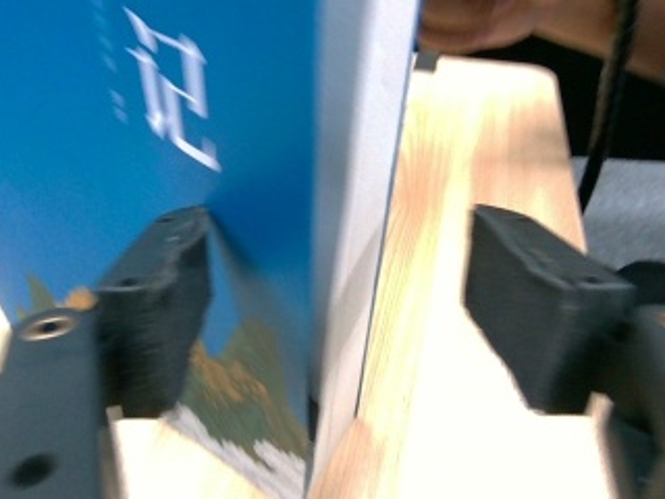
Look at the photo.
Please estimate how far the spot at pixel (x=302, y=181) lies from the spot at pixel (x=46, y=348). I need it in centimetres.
~5.3 cm
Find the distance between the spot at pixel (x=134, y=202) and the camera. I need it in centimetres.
Roughly 12.2 cm from the viewpoint.
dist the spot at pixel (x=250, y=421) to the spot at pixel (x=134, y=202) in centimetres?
About 8.0 cm apart.
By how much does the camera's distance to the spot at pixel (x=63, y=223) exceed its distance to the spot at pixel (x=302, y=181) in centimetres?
Close to 5.7 cm.
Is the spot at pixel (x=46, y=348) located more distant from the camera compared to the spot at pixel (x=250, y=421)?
No
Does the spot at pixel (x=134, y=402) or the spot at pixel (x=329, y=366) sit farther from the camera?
The farther one is the spot at pixel (x=329, y=366).
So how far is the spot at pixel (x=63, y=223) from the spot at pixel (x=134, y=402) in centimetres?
~9.6 cm
